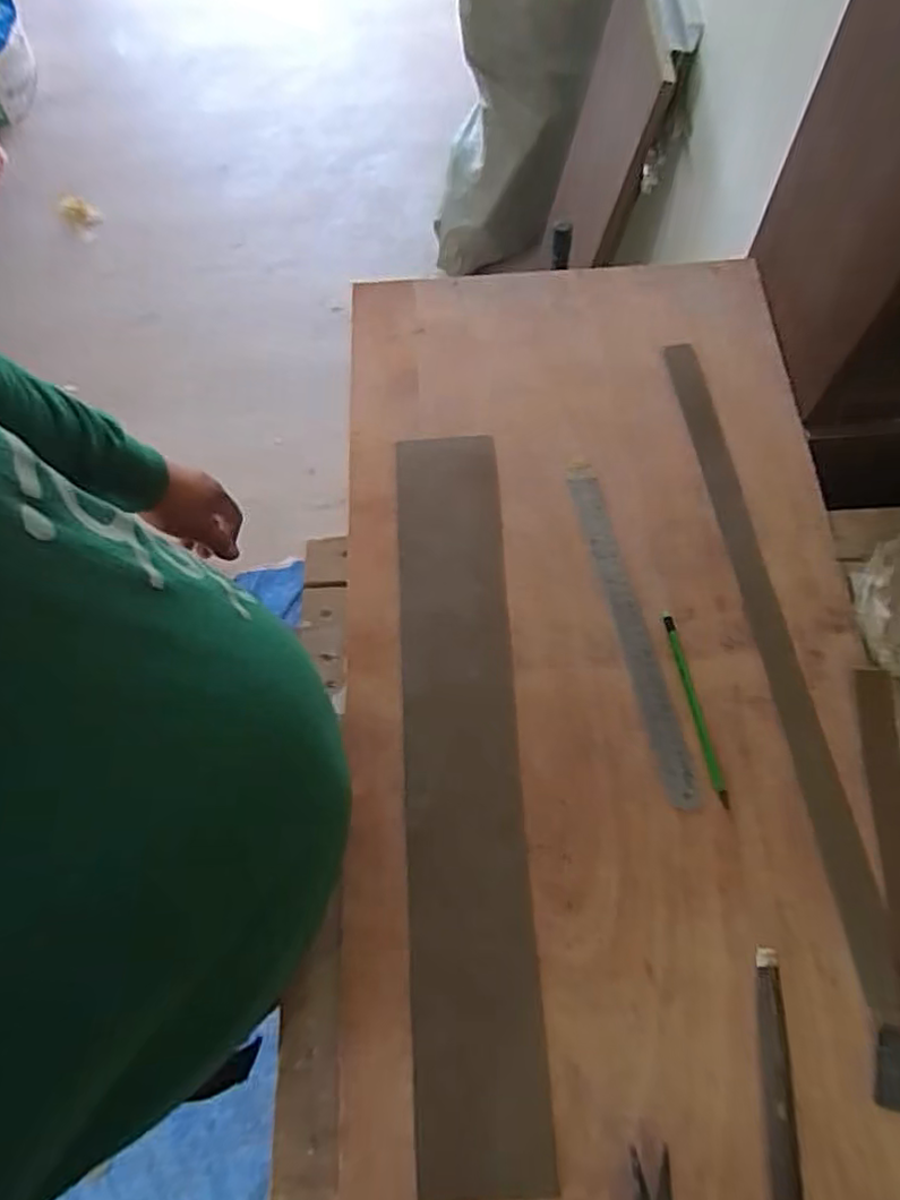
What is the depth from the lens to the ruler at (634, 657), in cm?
60.9
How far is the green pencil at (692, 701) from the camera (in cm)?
57.9
